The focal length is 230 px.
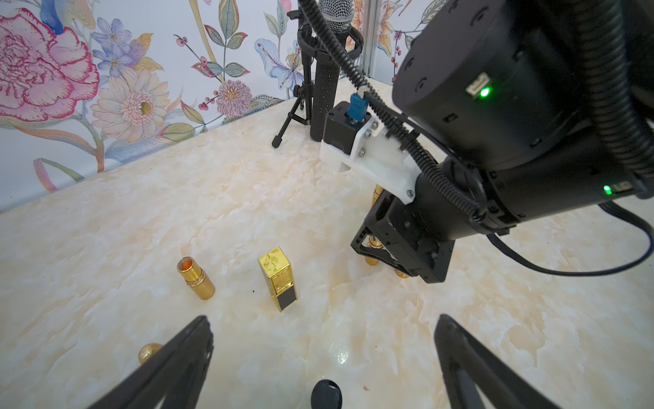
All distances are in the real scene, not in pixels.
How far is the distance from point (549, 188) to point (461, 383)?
0.09 m

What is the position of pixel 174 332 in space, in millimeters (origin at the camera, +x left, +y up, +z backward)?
(156, -131, -240)

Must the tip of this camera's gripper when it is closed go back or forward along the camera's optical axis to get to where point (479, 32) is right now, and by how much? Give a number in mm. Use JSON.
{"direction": "back", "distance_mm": 21}

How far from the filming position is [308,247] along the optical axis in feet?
1.01

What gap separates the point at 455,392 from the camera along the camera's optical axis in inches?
3.24

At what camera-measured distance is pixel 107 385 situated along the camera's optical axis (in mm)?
210

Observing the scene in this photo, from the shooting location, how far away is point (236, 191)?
0.38 m

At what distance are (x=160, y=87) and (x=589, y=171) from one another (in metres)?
0.59

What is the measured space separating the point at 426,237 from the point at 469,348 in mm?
110

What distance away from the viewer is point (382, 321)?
24.6 centimetres

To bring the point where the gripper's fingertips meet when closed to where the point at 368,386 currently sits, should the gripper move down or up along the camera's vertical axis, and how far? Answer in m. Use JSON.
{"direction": "down", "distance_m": 0.109}

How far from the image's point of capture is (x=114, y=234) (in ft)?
1.07

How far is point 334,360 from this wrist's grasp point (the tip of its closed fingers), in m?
0.16

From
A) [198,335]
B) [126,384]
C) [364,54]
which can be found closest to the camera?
[126,384]

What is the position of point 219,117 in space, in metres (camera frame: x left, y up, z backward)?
(0.252, 0.184, -0.556)

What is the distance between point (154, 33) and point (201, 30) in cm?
8.3

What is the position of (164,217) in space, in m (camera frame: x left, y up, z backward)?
(0.240, -0.027, -0.344)

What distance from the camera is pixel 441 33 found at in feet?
0.31

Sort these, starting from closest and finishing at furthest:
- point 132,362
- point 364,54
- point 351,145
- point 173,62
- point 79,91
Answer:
point 351,145
point 132,362
point 79,91
point 173,62
point 364,54

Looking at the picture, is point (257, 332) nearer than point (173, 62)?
Yes

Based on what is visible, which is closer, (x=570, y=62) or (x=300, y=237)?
(x=570, y=62)

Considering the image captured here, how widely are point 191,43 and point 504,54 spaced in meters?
0.55

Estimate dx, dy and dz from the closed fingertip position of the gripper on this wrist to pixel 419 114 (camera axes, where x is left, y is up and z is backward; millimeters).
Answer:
(-41, 84, -2)

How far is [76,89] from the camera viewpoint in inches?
14.71

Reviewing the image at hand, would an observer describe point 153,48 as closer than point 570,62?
No

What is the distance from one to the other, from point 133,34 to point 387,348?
57.8cm

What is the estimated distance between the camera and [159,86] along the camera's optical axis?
44.6 cm
